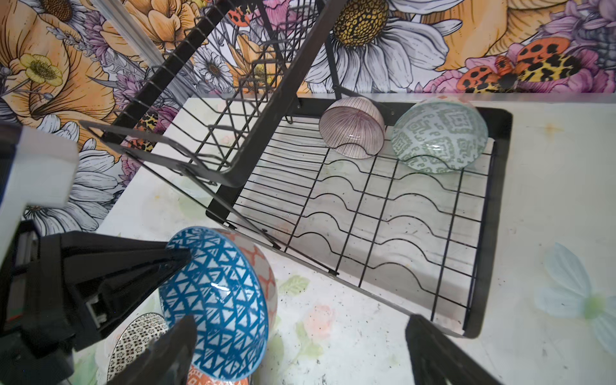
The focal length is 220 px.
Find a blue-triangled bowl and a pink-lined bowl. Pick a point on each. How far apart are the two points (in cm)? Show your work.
Blue-triangled bowl: at (217, 300), depth ≈ 21.5 cm
Pink-lined bowl: at (353, 132), depth ≈ 40.7 cm
Difference across the image ≈ 28.3 cm
Depth difference = 40.7 - 21.5 = 19.2 cm
Total distance = √(difference across the image² + depth difference²) = √(28.3² + 19.2²) = 34.2 cm
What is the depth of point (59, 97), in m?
0.522
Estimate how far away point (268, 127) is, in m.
0.159
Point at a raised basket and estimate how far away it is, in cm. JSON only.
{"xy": [271, 110], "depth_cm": 16.0}
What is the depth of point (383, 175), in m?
0.374
